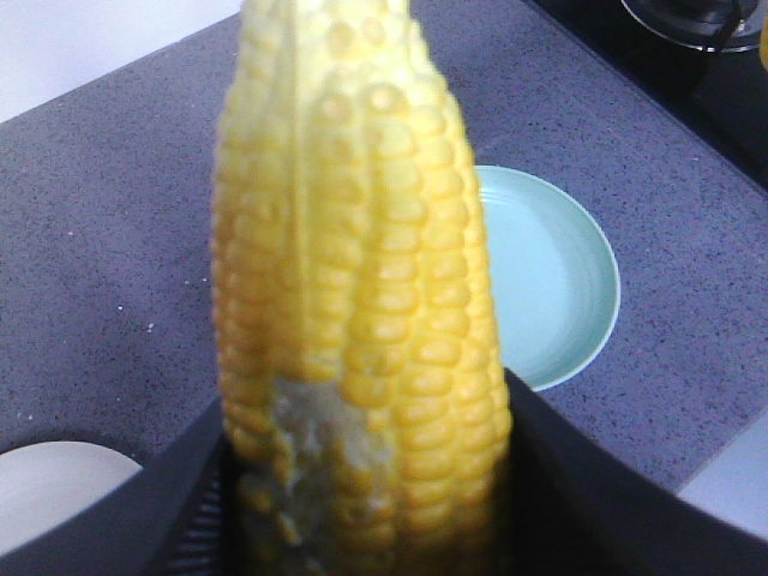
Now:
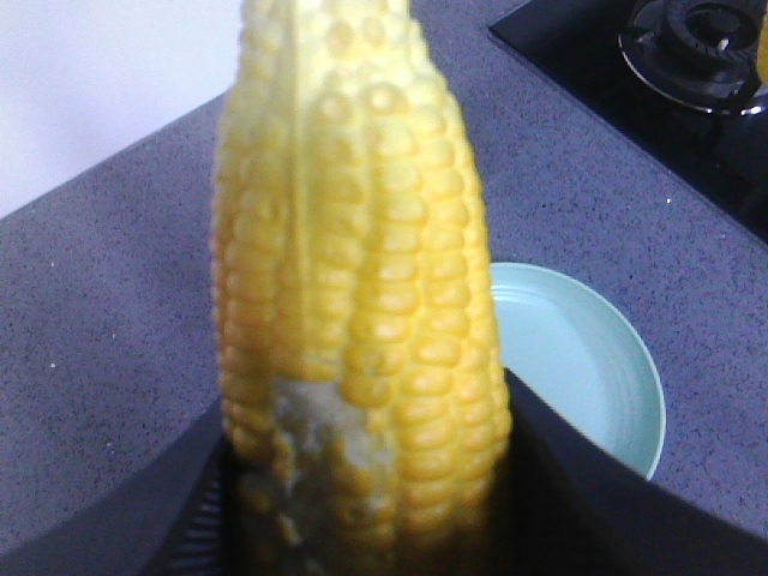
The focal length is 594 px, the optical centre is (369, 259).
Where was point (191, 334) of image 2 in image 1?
[196, 215]
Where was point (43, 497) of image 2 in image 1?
[55, 341]
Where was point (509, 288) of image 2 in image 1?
[489, 191]
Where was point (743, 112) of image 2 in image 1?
[723, 50]
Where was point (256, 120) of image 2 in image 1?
moved
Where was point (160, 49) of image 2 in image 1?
out of view
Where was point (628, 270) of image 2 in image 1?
[603, 183]
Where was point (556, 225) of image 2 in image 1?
[539, 141]
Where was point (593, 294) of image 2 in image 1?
[565, 196]
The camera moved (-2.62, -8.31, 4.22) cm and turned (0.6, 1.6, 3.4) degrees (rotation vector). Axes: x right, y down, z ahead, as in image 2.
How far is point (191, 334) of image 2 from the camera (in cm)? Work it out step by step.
Same point in image 1: (196, 215)
Lens distortion: small
Without the rotation = (196, 215) rotated by (-0.6, -1.6, -3.4) degrees = (176, 232)
Shift in y = 232 - 334 = -102 px
Pixels from centre = 232 - 259 = -27 px
Depth = (focal length * move down - pixels from centre * move ahead) / shift = (594 * (-8.31) - (-27) * 4.22) / (-102) = (-4936.14 - (-113.94)) / (-102) = -4822.2 / (-102) = 47.3 cm
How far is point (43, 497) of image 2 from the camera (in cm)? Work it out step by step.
Same point in image 1: (55, 341)
Lens distortion: small
Without the rotation = (55, 341) rotated by (-0.6, -1.6, -3.4) degrees = (39, 368)
Shift in y = 368 - 497 = -129 px
Pixels from centre = 368 - 259 = 109 px
Depth = (focal length * move down - pixels from centre * move ahead) / shift = (594 * (-8.31) - 109 * 4.22) / (-129) = (-4936.14 - 459.98) / (-129) = -5396.12 / (-129) = 41.8 cm
